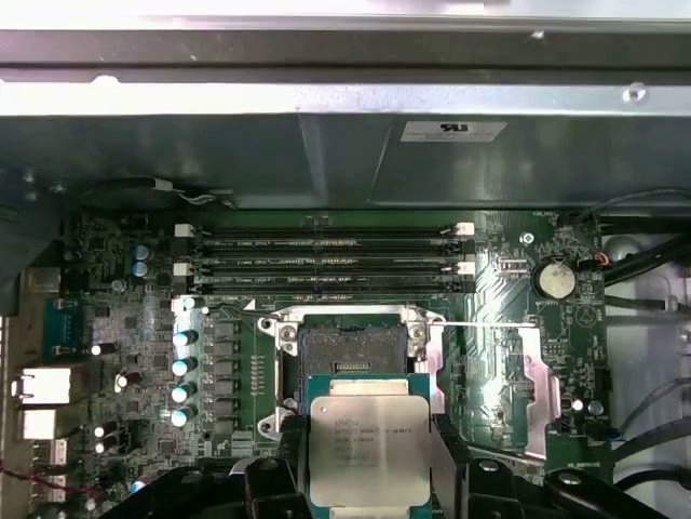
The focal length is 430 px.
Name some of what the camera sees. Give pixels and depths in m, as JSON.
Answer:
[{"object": "cpu cover", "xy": [536, 402], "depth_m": 0.185}]

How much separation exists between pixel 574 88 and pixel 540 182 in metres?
0.108

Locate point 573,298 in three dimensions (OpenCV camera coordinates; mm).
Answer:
(130, 20, 240)

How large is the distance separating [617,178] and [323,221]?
142mm

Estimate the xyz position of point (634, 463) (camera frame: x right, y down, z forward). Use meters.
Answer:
(0.170, 0.116, 0.247)

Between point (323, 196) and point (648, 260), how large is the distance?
0.638 feet

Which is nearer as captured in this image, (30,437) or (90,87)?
(90,87)

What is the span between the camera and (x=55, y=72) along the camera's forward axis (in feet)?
0.298

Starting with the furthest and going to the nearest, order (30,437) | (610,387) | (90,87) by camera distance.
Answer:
(610,387), (30,437), (90,87)

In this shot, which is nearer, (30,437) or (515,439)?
(30,437)

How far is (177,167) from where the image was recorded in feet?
0.574

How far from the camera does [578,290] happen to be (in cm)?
24.0

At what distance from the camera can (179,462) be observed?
229mm

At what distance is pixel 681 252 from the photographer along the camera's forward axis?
24.7 centimetres

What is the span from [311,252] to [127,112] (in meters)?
0.151

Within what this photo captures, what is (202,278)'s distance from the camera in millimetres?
229

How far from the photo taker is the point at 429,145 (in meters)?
0.145

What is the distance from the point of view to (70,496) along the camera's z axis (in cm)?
21.5
